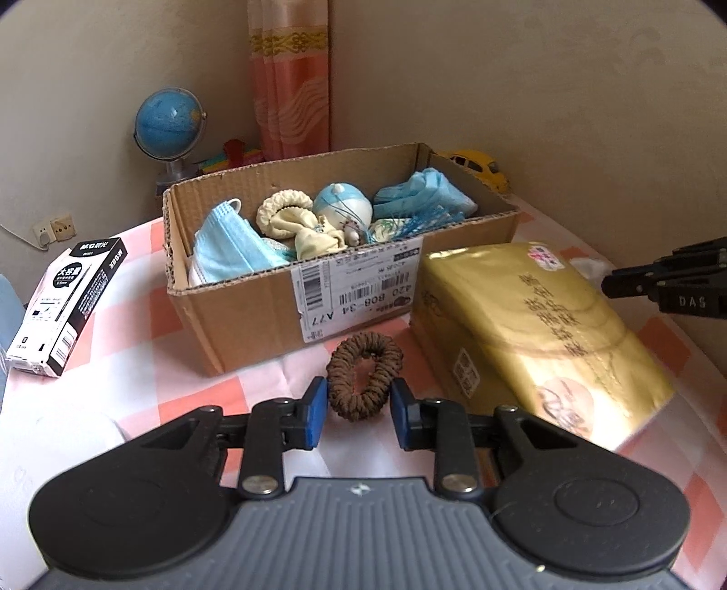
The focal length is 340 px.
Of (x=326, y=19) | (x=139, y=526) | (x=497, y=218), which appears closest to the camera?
(x=139, y=526)

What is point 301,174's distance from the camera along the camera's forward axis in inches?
10.35

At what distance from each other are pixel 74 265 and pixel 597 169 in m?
0.531

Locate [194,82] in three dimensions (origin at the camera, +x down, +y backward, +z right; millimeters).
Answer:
(-693, -794, -517)

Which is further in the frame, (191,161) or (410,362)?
(191,161)

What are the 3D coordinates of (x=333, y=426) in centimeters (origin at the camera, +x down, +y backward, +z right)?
(6.3, -16.8, -1.4)

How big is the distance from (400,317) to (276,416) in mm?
144

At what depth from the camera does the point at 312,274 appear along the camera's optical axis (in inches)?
6.45

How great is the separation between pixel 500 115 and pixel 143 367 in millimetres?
458

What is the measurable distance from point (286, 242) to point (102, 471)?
0.714ft

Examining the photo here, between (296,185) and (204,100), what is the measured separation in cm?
91.8

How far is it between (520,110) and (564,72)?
0.267 ft

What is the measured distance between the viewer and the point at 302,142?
2.396ft

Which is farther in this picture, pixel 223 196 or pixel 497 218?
pixel 223 196

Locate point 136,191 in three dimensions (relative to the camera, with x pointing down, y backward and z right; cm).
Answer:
(-37.9, -90.6, -74.6)

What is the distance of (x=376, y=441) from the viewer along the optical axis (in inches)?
6.40

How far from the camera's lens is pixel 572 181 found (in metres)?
0.305

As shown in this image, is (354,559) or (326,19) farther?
(326,19)

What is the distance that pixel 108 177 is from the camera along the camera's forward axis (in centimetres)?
81.9

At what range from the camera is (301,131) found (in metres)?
0.710

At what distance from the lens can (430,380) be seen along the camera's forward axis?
189mm

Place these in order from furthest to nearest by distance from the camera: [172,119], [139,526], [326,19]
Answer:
1. [172,119]
2. [326,19]
3. [139,526]

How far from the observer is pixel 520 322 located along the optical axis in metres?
0.141
